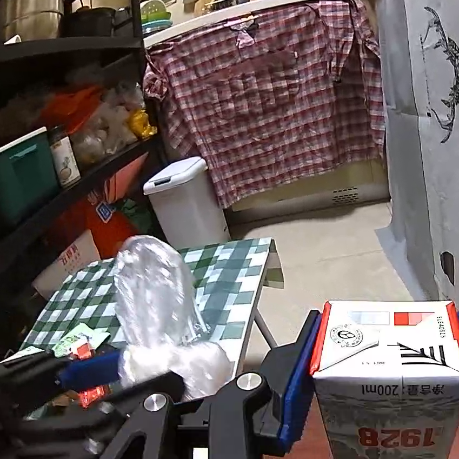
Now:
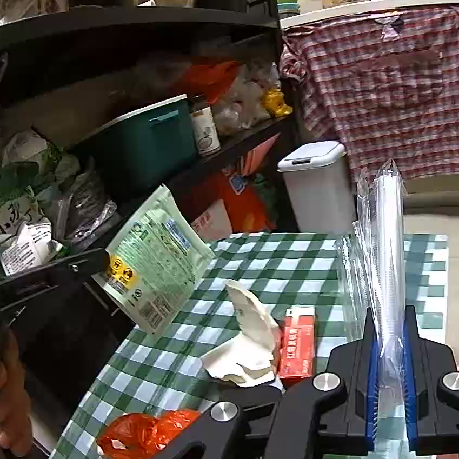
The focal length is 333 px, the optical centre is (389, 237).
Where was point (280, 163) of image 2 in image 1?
[145, 185]
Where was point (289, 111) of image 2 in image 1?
[154, 131]
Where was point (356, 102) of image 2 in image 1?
[215, 114]
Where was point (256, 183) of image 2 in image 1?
[127, 209]
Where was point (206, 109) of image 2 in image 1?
[65, 139]
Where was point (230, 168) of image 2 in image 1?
[96, 197]
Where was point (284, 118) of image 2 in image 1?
[149, 138]
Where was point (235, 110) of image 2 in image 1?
[98, 136]
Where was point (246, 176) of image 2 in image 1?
[113, 203]
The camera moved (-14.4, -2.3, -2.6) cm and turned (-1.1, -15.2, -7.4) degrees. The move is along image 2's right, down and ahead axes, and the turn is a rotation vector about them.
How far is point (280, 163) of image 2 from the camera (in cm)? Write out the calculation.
In image 1: (145, 185)
Lens distortion: too large to triangulate
Depth: about 100.8 cm
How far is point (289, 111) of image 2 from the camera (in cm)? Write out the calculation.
In image 1: (154, 131)
Lens distortion: too large to triangulate
Depth: about 109.1 cm
